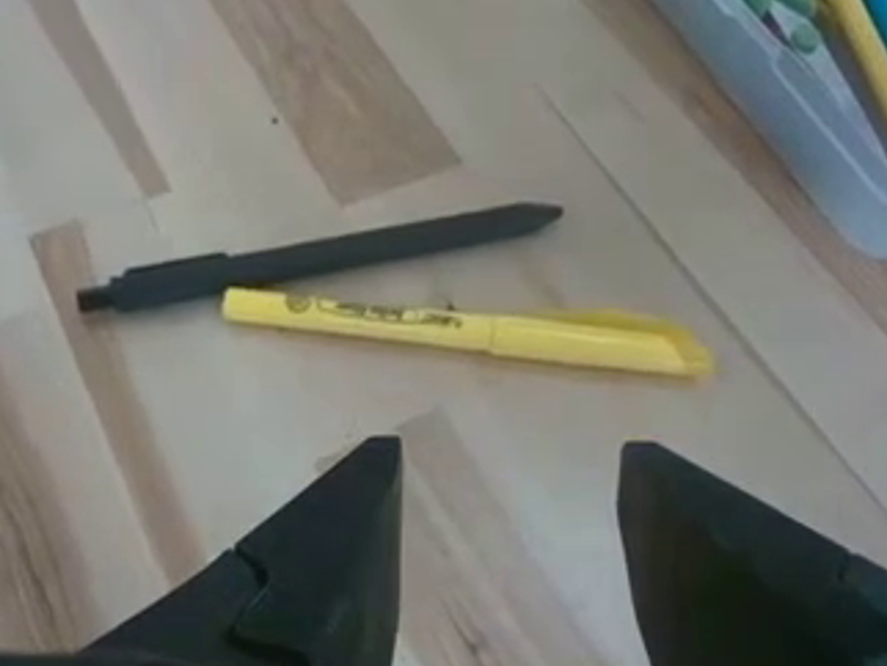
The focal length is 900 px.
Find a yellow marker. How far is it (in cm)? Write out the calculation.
Position in the image: (601, 339)
Edge pixels: (223, 301), (706, 349)
Size in the image = √((706 − 223)² + (349 − 301)²) = 485 px
True size ≈ 13.8 cm
Distance = focal length × true size ÷ size in the image = 900 × 13.8 ÷ 485 = 25.6 cm
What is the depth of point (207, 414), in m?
0.235
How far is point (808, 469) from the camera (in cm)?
24.9
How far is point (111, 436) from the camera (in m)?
0.229
